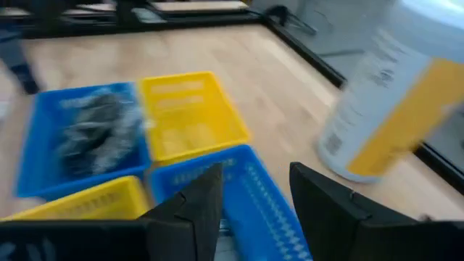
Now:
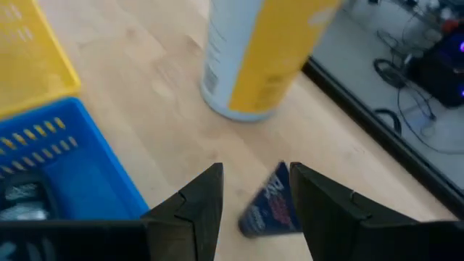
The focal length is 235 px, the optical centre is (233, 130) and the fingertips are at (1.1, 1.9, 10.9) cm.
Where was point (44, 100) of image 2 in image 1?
[226, 145]
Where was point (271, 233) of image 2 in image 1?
out of view
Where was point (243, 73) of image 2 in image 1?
[370, 142]
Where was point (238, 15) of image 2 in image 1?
[379, 100]
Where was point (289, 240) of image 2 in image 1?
out of view
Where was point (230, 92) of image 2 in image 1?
[354, 155]
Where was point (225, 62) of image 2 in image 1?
[355, 132]
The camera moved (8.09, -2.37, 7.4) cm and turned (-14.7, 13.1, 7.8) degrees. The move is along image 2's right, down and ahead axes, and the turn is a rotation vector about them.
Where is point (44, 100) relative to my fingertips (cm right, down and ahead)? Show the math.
Match in image 1: (226, 145)
Lens distortion: small
Without the rotation = (226, 145) rotated by (14.7, -13.1, -7.8) degrees = (168, 88)
Shift in x = 168 - 44 = 124 px
Pixels from centre = 168 - 233 = -65 px
Depth = (focal length × move right - pixels from centre × move ahead) / shift = (235 × 8.09 - (-65) × 7.4) / 124 = (1901.15 - (-481)) / 124 = 2382.15 / 124 = 19.2 cm
Right of the camera ≈ -15.6 cm
Down from the camera ≈ -2.5 cm
Offset = (right, down, depth) - fingertips = (-15.6, -2.5, 19.2) - (1.1, 1.9, 10.9) = (-16.7, -4.4, 8.3) cm
Would closing now pinch that exact spot? no
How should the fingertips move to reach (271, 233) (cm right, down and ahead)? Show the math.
Match in image 1: out of view, so can't triangulate
Depth ≈ 17.3 cm
Right of the camera = (x - centre x) × depth / focal length = (271 - 233) × 17.3 / 235 = 2.8 cm
Down from the camera = (y - centre y) × depth / focal length = (233 - 130) × 17.3 / 235 = 7.6 cm
Offset = (right, down, depth) - fingertips = (2.8, 7.6, 17.3) - (1.1, 1.9, 10.9) = (1.7, 5.7, 6.4) cm
Would closing now pinch that exact spot? no
